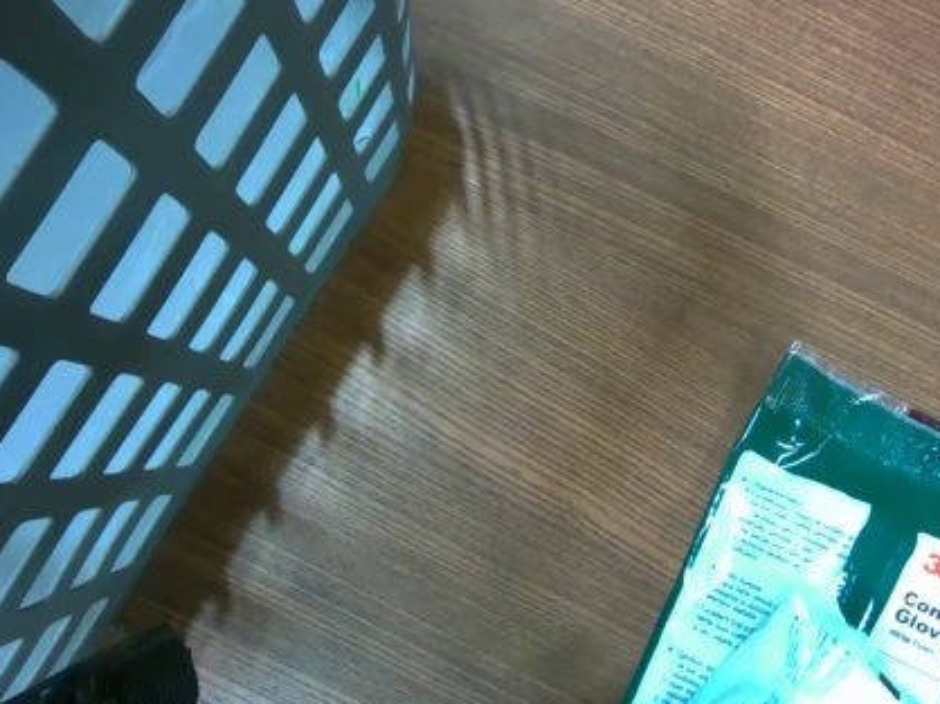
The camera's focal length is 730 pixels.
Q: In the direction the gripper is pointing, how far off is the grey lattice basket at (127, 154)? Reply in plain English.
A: That'd be 2.2 in.
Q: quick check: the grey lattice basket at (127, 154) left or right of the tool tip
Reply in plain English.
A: Left, judging by the image.
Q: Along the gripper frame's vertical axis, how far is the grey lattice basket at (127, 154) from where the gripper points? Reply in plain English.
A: You need 2.2 in up.
